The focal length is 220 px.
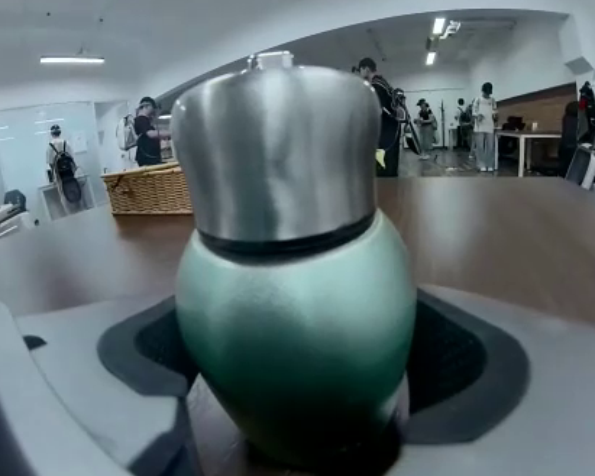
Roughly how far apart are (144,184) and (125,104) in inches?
244.05

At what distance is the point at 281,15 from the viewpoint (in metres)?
2.010

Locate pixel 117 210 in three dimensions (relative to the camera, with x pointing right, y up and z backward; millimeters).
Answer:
(-468, 47, -482)

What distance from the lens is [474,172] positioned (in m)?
3.186

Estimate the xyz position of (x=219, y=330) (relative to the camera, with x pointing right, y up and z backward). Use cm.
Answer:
(-2.3, -2.8, -6.4)

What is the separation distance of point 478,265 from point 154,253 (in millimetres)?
399

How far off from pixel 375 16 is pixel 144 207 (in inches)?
117.95

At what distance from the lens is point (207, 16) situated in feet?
7.671

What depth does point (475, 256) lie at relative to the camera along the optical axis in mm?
193

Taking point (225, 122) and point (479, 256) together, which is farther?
point (479, 256)

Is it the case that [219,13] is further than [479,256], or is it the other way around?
[219,13]

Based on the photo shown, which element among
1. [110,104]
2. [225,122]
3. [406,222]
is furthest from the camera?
[110,104]

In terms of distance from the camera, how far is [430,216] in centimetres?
29.2

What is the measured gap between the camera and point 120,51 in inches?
118.02

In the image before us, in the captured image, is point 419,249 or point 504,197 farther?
point 504,197

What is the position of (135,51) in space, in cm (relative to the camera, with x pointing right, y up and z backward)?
(-395.8, 409.2, -322.0)

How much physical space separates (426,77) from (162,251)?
6724 millimetres

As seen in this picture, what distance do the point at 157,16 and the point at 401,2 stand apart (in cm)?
440.9

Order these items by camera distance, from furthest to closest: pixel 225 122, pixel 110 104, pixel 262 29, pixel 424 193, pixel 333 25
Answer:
pixel 110 104 > pixel 262 29 > pixel 333 25 > pixel 424 193 > pixel 225 122

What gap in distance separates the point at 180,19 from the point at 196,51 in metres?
0.822

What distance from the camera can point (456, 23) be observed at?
2191mm

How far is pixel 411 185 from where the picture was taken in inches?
17.02

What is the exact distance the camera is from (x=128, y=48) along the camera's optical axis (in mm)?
3058
